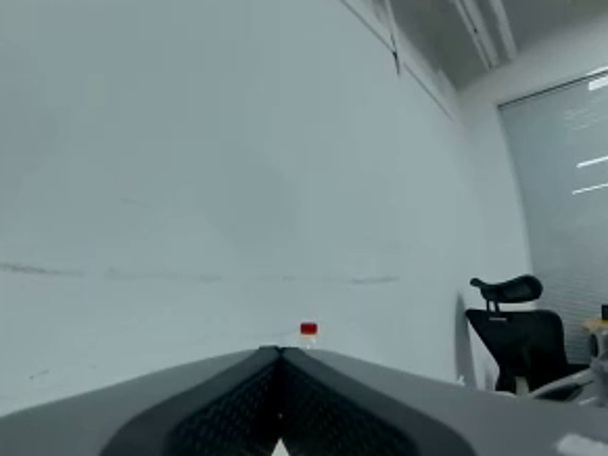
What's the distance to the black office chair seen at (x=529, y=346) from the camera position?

Approximately 1.133 m.

